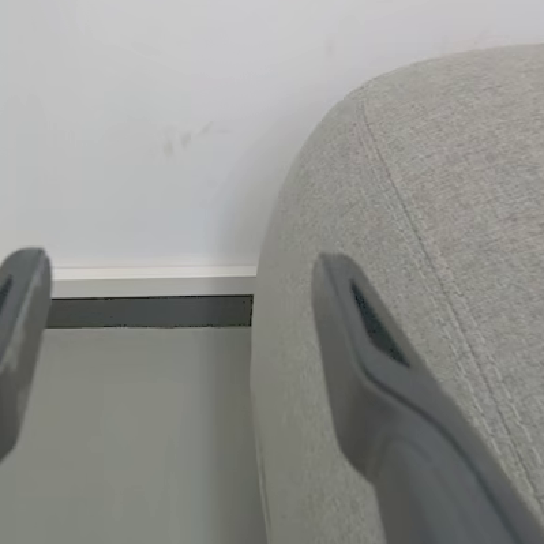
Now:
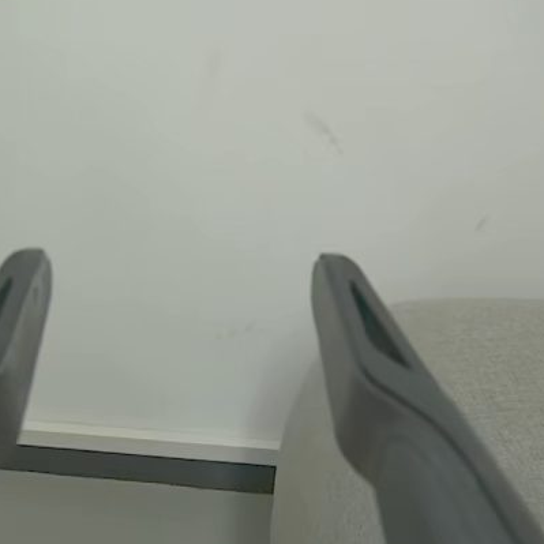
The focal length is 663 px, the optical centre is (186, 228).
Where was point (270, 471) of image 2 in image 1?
[247, 301]
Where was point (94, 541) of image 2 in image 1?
[42, 405]
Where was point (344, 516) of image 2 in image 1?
hidden
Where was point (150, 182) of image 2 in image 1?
out of view
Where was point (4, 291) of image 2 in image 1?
on the gripper
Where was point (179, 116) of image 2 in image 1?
out of view
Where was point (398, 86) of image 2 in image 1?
out of view
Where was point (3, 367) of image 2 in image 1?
on the gripper
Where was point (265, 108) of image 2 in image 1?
out of view
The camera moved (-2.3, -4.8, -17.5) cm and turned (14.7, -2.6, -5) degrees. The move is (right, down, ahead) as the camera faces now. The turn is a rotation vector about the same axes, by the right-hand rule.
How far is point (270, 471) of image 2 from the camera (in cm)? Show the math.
Match in image 1: (247, 301)
Lens distortion: small
Without the rotation = (247, 301) rotated by (-14.7, 2.6, 5) degrees = (268, 490)
Disparity in y = 490 - 471 = 19 px
Pixels from centre = 490 - 228 = 262 px
Depth = (focal length · move down - pixels from centre · move ahead) / disparity = (663 · (-4.8) - 262 · (-17.5)) / 19 = (-3182.4 - (-4585)) / 19 = 1402.6 / 19 = 73.8 cm
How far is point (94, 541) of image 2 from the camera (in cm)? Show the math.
Match in image 1: (42, 405)
Lens distortion: small
Without the rotation = (42, 405) rotated by (-14.7, 2.6, 5) degrees = (35, 588)
Disparity in x = 35 - 94 = -59 px
Pixels from centre = 35 - 186 = -151 px
Depth = (focal length · move right - pixels from centre · move ahead) / disparity = (663 · (-2.3) - (-151) · (-17.5)) / (-59) = (-1524.9 - 2642.5) / (-59) = -4167.4 / (-59) = 70.6 cm
